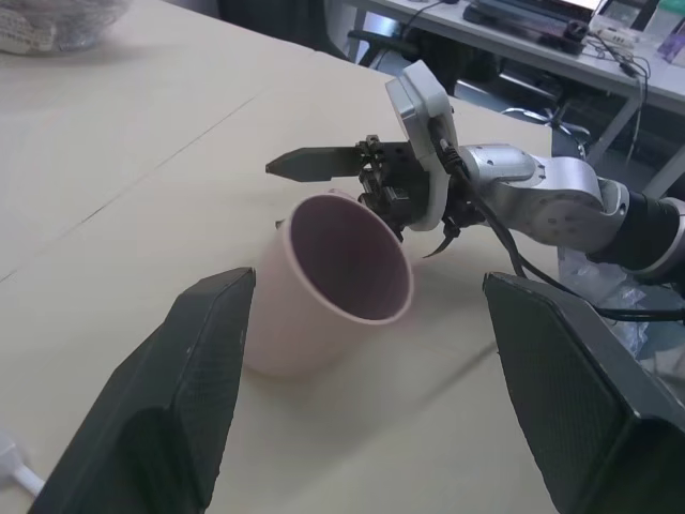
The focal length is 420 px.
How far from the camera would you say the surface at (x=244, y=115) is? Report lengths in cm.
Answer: approx. 51.7 centimeters
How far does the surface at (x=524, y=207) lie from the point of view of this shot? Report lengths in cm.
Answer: approx. 32.6 centimeters
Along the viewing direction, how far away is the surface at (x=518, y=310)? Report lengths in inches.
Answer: approx. 3.5 inches
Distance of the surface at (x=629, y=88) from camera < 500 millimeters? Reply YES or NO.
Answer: NO
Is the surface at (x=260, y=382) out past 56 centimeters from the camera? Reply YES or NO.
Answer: NO
